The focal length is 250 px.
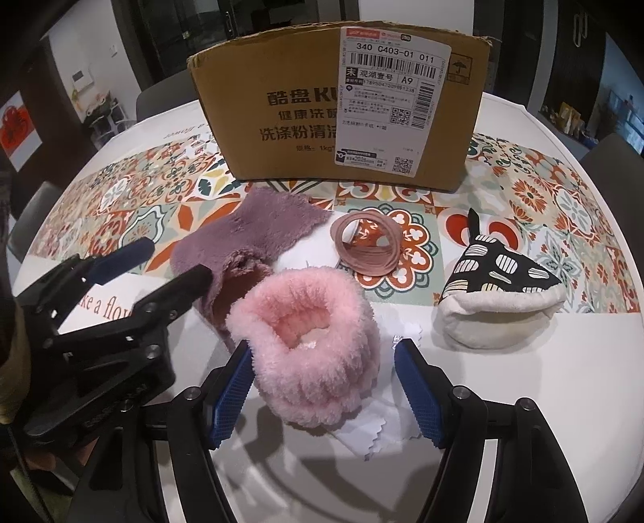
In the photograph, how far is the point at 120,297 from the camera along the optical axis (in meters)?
0.190

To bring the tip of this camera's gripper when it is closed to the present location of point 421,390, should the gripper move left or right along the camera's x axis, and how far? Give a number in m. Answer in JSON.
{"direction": "right", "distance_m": 0.036}

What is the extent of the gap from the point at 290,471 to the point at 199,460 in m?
0.097

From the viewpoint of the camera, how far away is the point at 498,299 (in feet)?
0.343

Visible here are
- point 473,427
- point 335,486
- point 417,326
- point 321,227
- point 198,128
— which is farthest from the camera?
point 198,128

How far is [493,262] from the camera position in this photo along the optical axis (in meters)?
0.134

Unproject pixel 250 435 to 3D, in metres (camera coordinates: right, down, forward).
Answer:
(-0.047, 0.099, 0.126)

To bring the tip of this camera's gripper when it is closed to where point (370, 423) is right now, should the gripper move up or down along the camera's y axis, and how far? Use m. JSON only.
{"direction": "down", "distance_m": 0.049}

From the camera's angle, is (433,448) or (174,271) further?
(174,271)

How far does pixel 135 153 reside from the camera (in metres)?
0.390

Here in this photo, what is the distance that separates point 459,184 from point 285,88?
0.617 feet

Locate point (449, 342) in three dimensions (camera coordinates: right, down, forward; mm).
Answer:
(81, 42, 144)

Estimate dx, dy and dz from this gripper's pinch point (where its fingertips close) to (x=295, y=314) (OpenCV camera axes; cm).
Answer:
(-1.7, -1.6, 0.2)

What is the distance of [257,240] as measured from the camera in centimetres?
17.5

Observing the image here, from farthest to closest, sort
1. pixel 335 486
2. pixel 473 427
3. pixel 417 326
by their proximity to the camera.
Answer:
pixel 417 326
pixel 335 486
pixel 473 427

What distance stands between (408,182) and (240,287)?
0.565 feet

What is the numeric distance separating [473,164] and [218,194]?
0.970 feet

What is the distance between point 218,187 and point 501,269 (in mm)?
280

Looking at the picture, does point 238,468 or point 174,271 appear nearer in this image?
point 238,468

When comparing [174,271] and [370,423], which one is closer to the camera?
[370,423]

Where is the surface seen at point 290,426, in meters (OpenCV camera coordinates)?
(-0.021, 0.089, 0.128)

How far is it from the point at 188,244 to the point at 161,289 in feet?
0.210

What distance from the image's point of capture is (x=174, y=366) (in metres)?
0.153

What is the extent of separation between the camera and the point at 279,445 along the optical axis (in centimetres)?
12.3

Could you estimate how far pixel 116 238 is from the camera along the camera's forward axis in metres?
0.238

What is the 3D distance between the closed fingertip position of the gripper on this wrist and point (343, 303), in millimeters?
31

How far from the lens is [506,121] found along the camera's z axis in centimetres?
31.2
